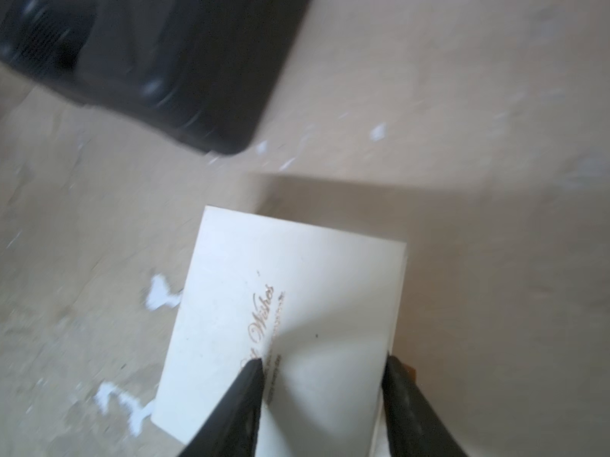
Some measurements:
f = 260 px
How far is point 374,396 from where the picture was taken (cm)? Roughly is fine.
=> 8 cm
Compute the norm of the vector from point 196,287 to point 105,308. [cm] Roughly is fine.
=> 12 cm
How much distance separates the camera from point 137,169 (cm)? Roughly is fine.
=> 20 cm
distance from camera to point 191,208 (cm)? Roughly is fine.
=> 17 cm
